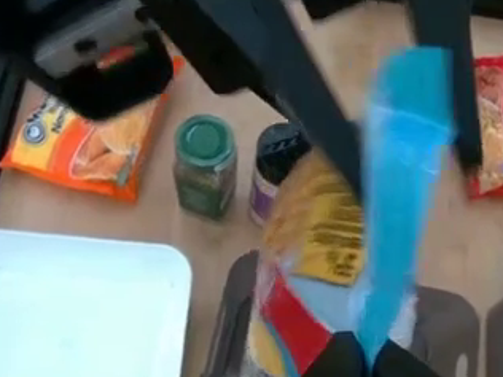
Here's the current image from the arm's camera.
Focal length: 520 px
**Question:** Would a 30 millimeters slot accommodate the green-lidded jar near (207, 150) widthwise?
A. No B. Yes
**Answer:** A

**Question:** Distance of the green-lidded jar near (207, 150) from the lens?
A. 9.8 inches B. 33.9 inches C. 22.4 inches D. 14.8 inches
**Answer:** D

